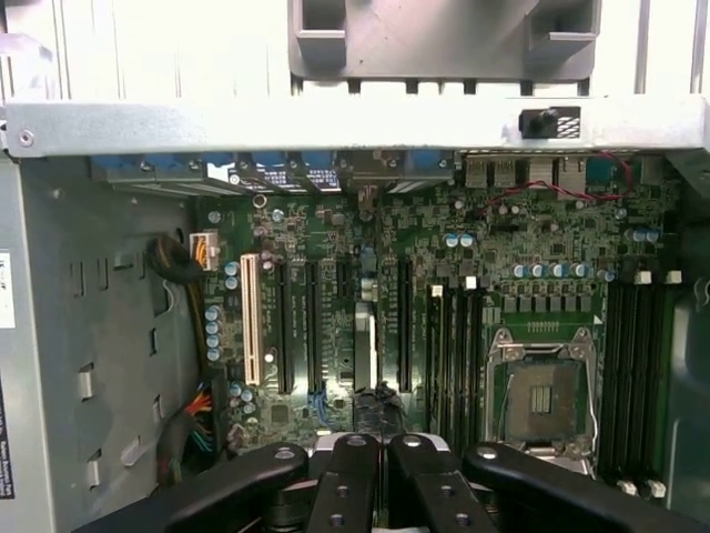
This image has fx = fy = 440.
Using depth, how far is the empty CPU socket @ column 546, row 394 from the spot at column 395, row 219? Write numbers in words.

Sixteen centimetres

Camera distance of the spot at column 706, row 243? Write numbers in words.

Twenty-seven centimetres

Give an estimate of the distance between the spot at column 477, row 53 and the spot at column 234, row 442. Write numbers in words.

Thirty-one centimetres

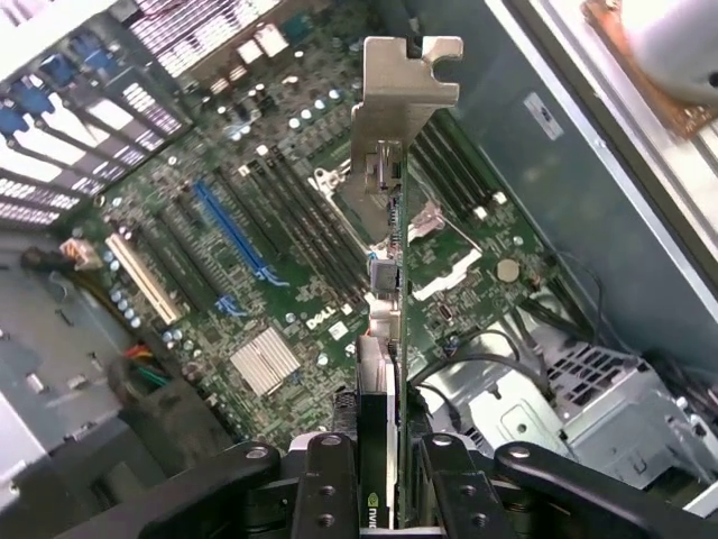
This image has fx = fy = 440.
Using depth, how far is the small silver heatsink @ column 266, row 362 from the spot at column 182, row 203? Write numbers in words.

Fifteen centimetres

Camera distance of the small silver heatsink @ column 266, row 362? Write numbers in words.

Thirty-six centimetres

Give an estimate of the distance between the spot at column 615, row 98 and the spot at column 664, row 444. Write numbers in words.

Thirty-one centimetres

